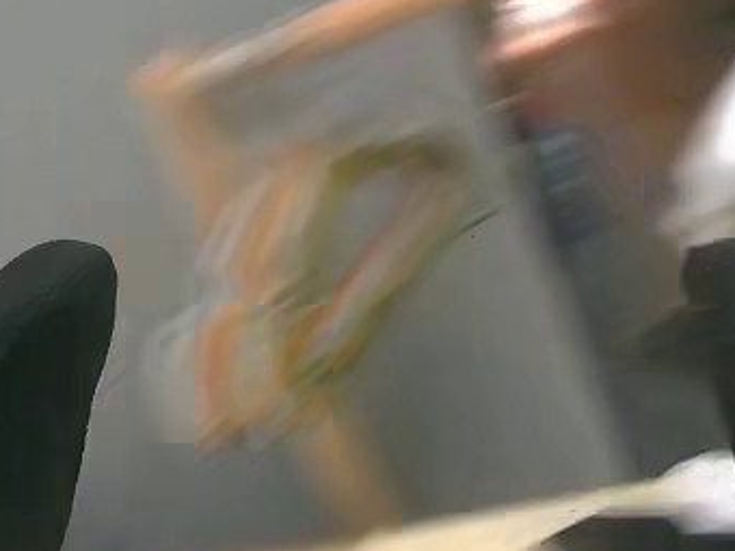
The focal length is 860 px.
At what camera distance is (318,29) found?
1.393 ft

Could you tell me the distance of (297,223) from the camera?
0.415 metres

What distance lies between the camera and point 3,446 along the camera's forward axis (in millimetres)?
69

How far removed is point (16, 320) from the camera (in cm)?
7.3

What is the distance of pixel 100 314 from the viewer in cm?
9.3
